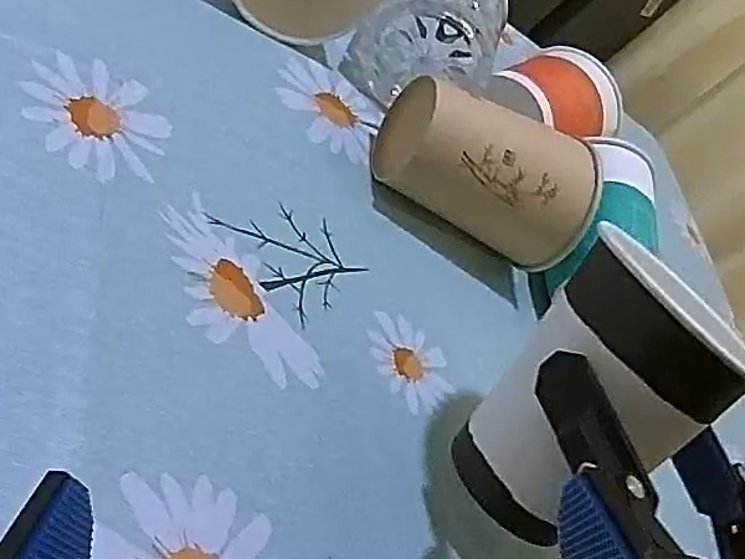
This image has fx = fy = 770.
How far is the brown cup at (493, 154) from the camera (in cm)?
34.2
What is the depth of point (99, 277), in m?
0.215
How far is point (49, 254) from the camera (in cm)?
20.7
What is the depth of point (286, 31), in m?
0.349
